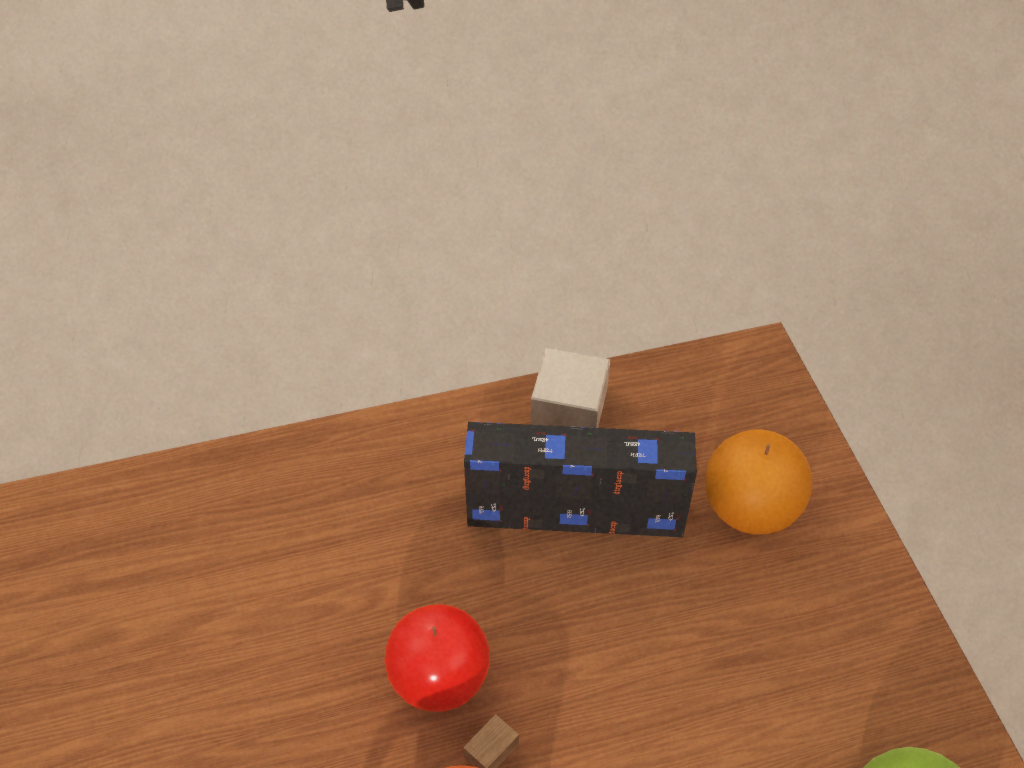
Is the box at (579, 479) or the spot at pixel (755, 45) the nearer one?
A: the spot at pixel (755, 45) B: the box at (579, 479)
B

What's the depth to the block at (491, 744)?
A: 0.80 meters B: 0.09 meters C: 0.18 meters D: 0.38 meters
A

What's the distance from my viewpoint to the spot at pixel (757, 142)?
A: 1.10 meters B: 2.28 meters
B

What's the distance to the spot at pixel (769, 59) from the camera position?
A: 2.45 meters B: 9.89 meters C: 4.92 meters D: 1.22 meters
A

